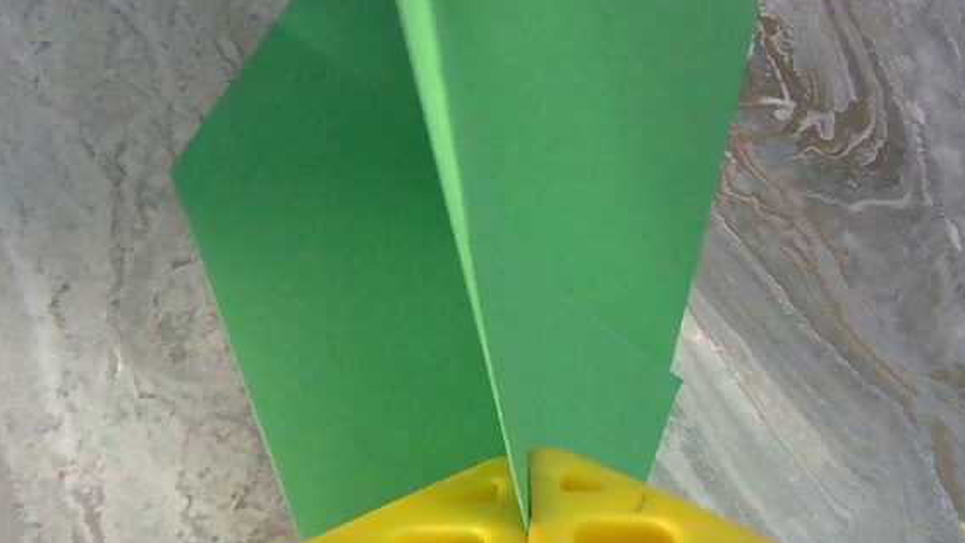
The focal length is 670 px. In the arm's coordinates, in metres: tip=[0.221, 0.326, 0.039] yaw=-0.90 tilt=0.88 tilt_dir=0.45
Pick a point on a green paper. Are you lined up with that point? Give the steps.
Green paper: at (306, 181)
Going straight down, the gripper lands at: (494, 495)
Error right in the picture ≈ -0.036 m
Error up in the picture ≈ 0.053 m
Picture right, in the arm's axes = (cos(yaw), sin(yaw)) = (cos(-0.90), sin(-0.90)) = (0.622, -0.783)
Picture up, in the arm's axes = (-sin(yaw), cos(yaw)) = (0.783, 0.622)
Move = error right * picture right + error up * picture up = -0.036 * (0.622, -0.783) + 0.053 * (0.783, 0.622) = (0.019, 0.061) m
Goal = tip + move = (0.221, 0.326) + (0.019, 0.061) = (0.240, 0.387) m
Distance to move = sqrt(0.019^2 + 0.061^2) = 0.064 m
Lined up (within 0.02 m)? 0.064 >= 0.02, so no
